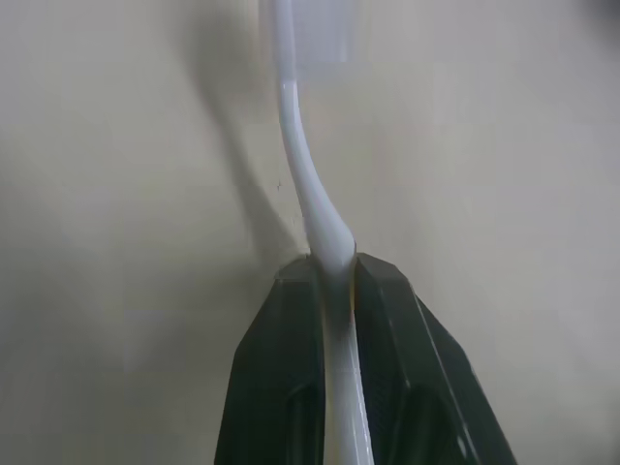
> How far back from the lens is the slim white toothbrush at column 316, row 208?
Roughly 9.8 centimetres.
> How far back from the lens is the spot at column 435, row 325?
Roughly 6.7 centimetres.
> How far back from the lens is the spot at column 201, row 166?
Roughly 10.8 centimetres.
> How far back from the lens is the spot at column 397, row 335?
Roughly 6.4 centimetres.
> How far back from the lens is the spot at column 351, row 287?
Roughly 8.9 centimetres.
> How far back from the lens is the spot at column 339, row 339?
Roughly 9.1 centimetres.
